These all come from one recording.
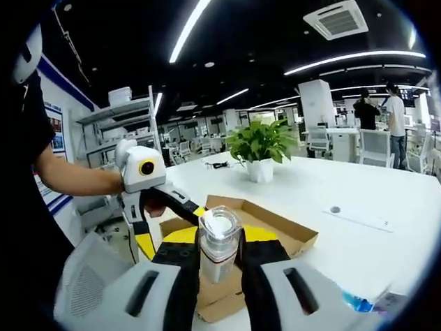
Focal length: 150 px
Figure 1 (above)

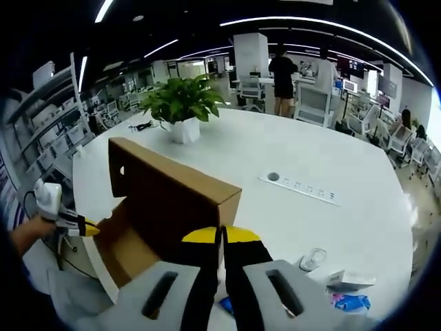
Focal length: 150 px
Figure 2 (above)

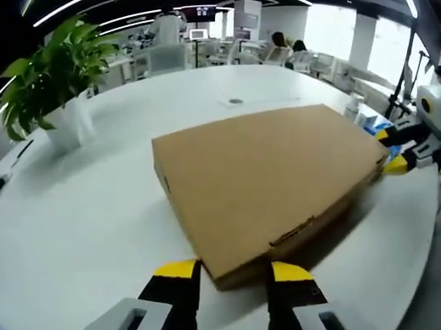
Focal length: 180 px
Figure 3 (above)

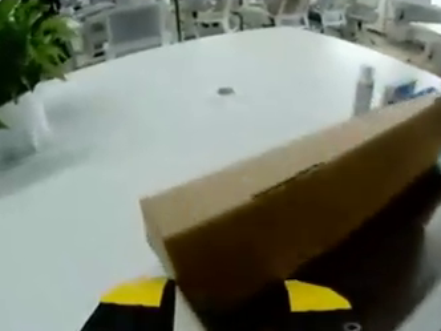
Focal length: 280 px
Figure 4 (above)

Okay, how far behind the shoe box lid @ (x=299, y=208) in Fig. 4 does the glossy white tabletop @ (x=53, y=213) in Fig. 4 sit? The glossy white tabletop @ (x=53, y=213) in Fig. 4 sits deeper in the scene than the shoe box lid @ (x=299, y=208) in Fig. 4, by 0.25 meters.
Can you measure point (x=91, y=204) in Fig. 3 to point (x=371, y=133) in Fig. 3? From point (x=91, y=204) in Fig. 3 to point (x=371, y=133) in Fig. 3 it is 0.62 meters.
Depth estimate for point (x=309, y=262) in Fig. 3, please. Point (x=309, y=262) in Fig. 3 is at a depth of 0.16 meters.
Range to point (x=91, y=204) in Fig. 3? The photo places point (x=91, y=204) in Fig. 3 at a depth of 0.23 meters.
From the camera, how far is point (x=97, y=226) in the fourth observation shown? The z-distance from the camera to point (x=97, y=226) in the fourth observation shown is 0.35 meters.
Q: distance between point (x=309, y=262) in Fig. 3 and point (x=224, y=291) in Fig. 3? The actual distance between point (x=309, y=262) in Fig. 3 and point (x=224, y=291) in Fig. 3 is close to 0.10 meters.
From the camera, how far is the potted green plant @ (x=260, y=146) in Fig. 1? The camera is separated from the potted green plant @ (x=260, y=146) in Fig. 1 by 0.66 meters.
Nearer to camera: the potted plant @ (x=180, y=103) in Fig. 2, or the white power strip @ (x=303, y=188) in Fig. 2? Of the potted plant @ (x=180, y=103) in Fig. 2 and the white power strip @ (x=303, y=188) in Fig. 2, the camera is closer to the white power strip.
